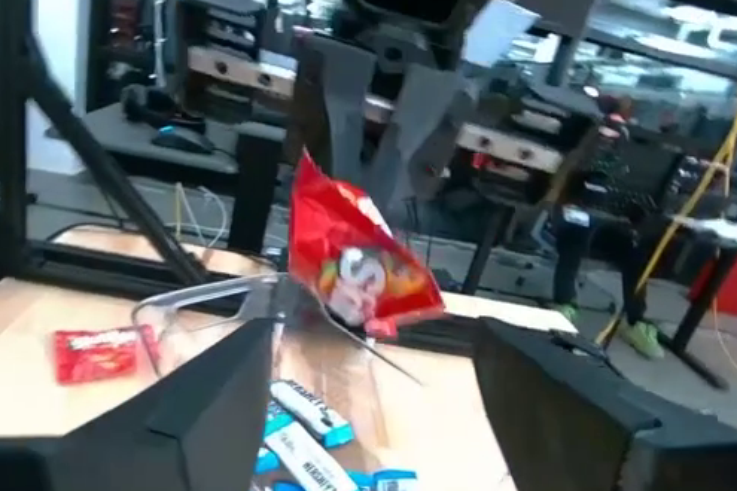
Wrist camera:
Operator: Along the direction of approach, how far does the red candy packet at 362,271 lie ahead of the tips? Reply in plain English.
Robot: The along-axis distance from the fingertips to the red candy packet at 362,271 works out to 1.9 inches.
